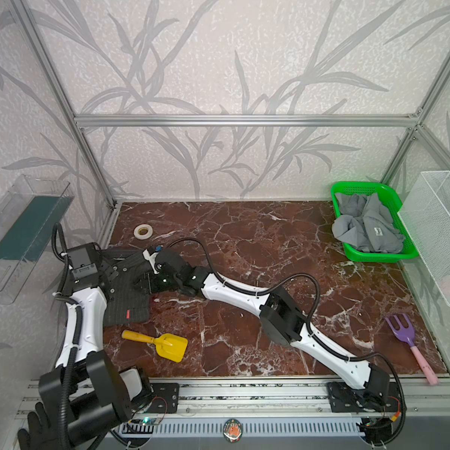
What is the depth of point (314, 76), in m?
0.882
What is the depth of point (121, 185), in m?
1.219
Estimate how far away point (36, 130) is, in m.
0.820
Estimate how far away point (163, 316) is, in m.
0.909
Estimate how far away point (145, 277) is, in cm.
82.5
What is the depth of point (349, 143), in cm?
107.9
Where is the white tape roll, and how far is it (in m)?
(144, 231), 1.142 m
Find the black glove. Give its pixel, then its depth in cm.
(40, 427), 70.2 cm
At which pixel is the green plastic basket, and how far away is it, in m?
(370, 227), 1.048 m
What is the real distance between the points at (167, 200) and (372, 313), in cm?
92.5
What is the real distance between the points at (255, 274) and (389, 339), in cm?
47.0
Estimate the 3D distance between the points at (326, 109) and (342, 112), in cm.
6.3
